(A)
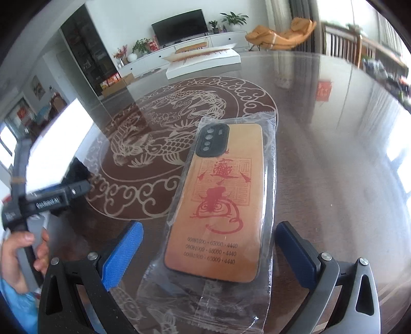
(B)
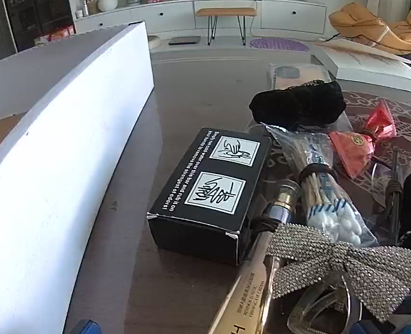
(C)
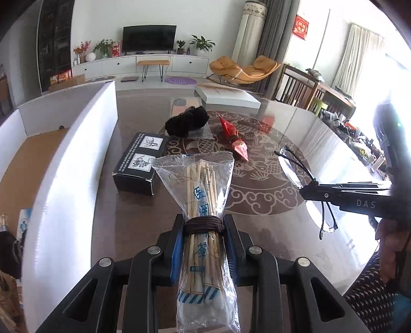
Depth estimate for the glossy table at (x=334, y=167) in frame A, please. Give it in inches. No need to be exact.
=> 5
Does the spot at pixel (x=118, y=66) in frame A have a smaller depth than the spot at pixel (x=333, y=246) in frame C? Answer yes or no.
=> No.
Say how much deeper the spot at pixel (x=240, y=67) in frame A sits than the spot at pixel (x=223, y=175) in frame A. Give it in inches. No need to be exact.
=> 8
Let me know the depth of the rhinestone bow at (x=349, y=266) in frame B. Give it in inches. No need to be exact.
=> 4
